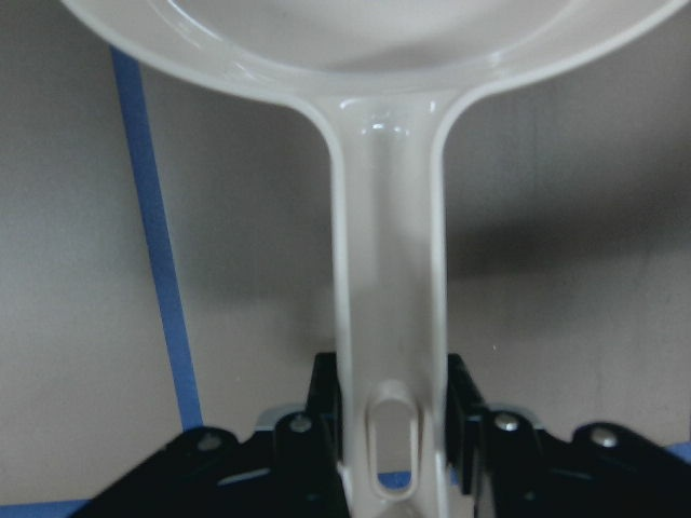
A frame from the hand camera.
estimated depth of the spot at pixel column 343, row 257:
15.1 cm
sensor-to-spot at pixel column 397, row 398 distance:
15.5 cm
range to the spot at pixel column 108, row 17:
14.5 cm
the spot at pixel column 456, row 75 depth from viewpoint:
17.9 cm
more distant of the spot at pixel column 362, row 257 / the spot at pixel column 53, row 432:
the spot at pixel column 53, row 432
the spot at pixel column 14, row 93 z-depth:
19.8 cm
